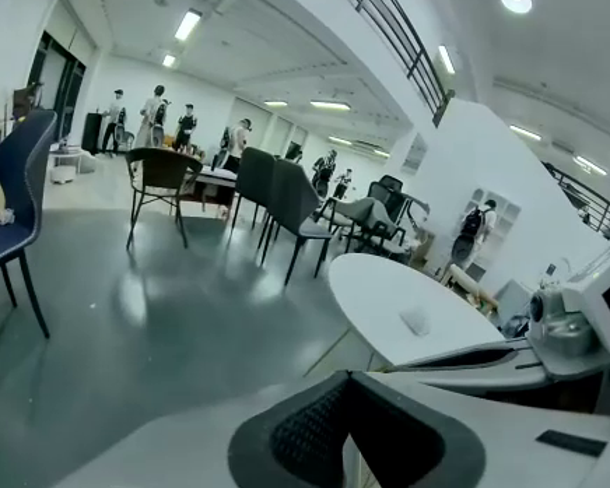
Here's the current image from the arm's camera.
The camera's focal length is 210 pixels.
[INFO] sensor-to-table seen at (417,325) distance: 1.0 feet
[INFO] sensor-to-surface at (155,266) distance: 4.3 feet
[INFO] sensor-to-surface at (417,193) distance: 14.4 feet
[INFO] sensor-to-surface at (160,213) distance: 6.8 feet
[INFO] sensor-to-surface at (178,165) distance: 4.4 feet
[INFO] sensor-to-surface at (501,94) distance: 14.3 feet
